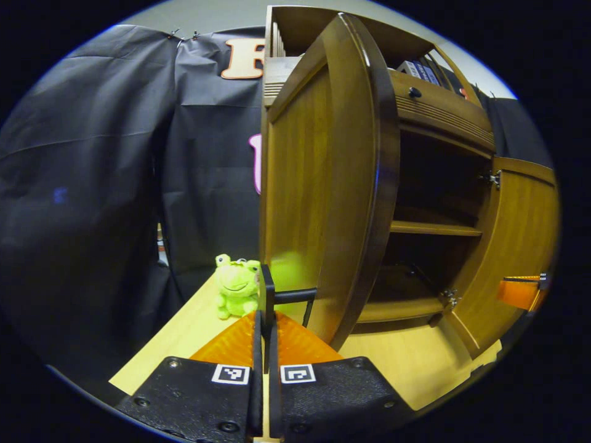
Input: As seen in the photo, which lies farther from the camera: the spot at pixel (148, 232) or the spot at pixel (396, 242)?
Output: spot at pixel (396, 242)
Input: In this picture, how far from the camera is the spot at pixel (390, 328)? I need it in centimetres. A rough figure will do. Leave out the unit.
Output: 45
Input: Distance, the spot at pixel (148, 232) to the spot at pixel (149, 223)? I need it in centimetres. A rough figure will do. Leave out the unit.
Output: 4
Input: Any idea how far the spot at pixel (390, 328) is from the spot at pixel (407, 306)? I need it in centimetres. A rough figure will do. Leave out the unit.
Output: 9
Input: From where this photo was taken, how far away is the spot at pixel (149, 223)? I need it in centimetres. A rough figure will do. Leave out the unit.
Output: 49
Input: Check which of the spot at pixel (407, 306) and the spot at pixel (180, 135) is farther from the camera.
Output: spot at pixel (180, 135)
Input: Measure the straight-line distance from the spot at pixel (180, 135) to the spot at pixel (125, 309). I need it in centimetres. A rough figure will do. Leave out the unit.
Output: 69
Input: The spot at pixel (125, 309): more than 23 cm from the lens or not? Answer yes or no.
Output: yes
